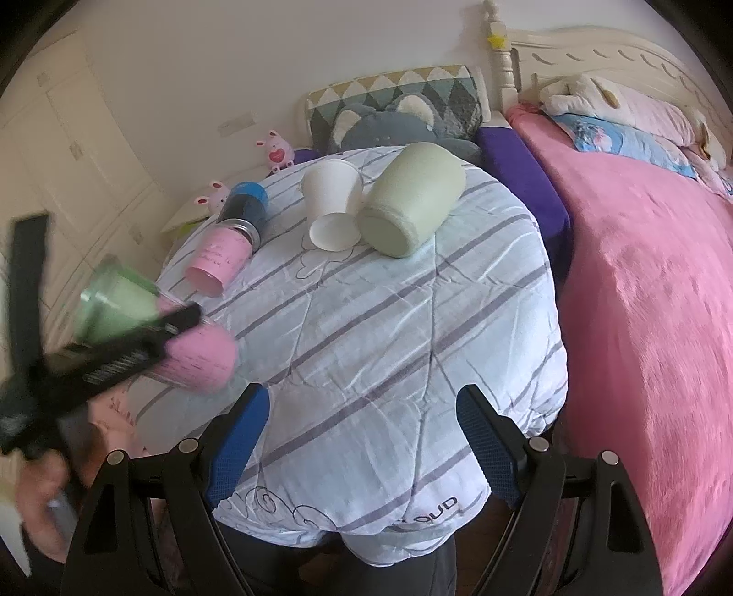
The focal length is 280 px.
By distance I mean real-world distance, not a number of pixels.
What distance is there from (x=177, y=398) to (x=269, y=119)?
55.43 inches

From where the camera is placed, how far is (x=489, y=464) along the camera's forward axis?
79mm

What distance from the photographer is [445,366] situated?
17.9 centimetres

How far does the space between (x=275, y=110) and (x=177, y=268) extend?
1.149 m

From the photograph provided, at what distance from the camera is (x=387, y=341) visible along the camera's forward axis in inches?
8.01

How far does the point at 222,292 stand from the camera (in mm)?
303

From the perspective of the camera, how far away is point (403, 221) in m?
0.213

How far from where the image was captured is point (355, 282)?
0.251 m

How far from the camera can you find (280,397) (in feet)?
0.660

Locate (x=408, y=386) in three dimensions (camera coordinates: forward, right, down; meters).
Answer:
(0.178, 0.031, 0.046)

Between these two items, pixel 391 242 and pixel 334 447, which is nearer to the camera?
pixel 334 447

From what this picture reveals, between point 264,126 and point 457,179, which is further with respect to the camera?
point 264,126

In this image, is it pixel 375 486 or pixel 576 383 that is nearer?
pixel 375 486

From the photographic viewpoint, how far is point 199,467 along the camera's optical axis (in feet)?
0.211

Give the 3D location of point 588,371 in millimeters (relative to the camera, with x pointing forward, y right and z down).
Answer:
(375, 402, 100)

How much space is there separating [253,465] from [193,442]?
125 millimetres

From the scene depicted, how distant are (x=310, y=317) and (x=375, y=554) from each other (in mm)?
265
